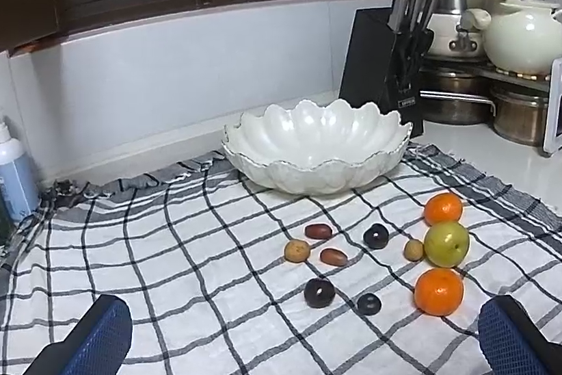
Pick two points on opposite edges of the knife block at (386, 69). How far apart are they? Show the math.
Physical size ≈ 13.3 cm
Edges: (345, 62), (417, 75)
Size in the image = sqrt((417 - 345)^2 + (75 - 62)^2) = 73 px
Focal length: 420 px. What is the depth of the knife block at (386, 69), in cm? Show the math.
Depth = focal length * physical size / size in the image = 420 * 13.3 / 73 = 76.5 cm
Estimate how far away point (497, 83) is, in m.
0.716
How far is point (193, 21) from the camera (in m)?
0.648
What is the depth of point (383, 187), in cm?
58.8
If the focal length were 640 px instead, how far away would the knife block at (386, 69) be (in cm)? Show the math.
Depth = focal length * physical size / size in the image = 640 * 13.3 / 73 = 116.6 cm
